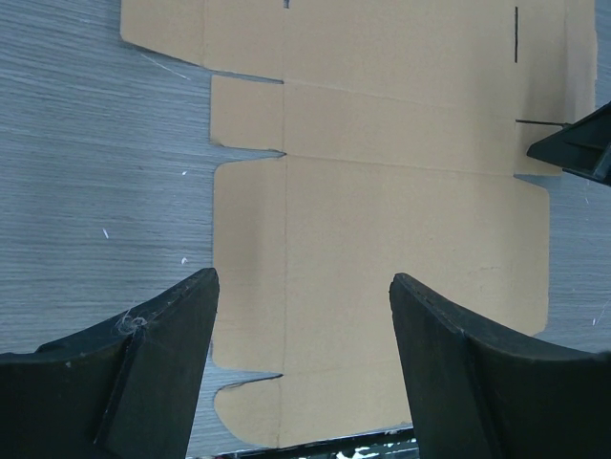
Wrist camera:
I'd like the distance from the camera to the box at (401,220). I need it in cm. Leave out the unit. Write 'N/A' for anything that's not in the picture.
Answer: 34.5
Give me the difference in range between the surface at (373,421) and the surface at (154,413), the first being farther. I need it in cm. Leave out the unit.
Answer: 24.9
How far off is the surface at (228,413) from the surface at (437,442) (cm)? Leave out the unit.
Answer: 23.6
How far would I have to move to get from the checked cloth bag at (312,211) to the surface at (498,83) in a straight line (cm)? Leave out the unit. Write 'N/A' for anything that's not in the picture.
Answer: N/A
